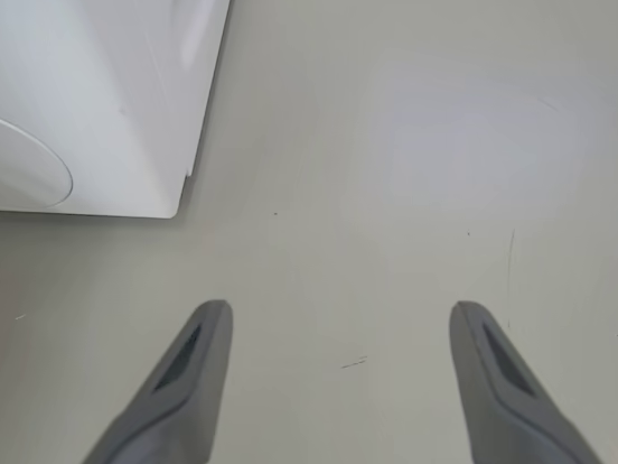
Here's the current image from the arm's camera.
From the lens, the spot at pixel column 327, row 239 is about 32 centimeters away.
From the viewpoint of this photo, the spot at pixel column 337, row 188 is 33 centimeters away.
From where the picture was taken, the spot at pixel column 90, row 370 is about 29 centimeters away.
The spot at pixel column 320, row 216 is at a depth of 32 centimeters.
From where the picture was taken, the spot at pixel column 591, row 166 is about 33 centimeters away.
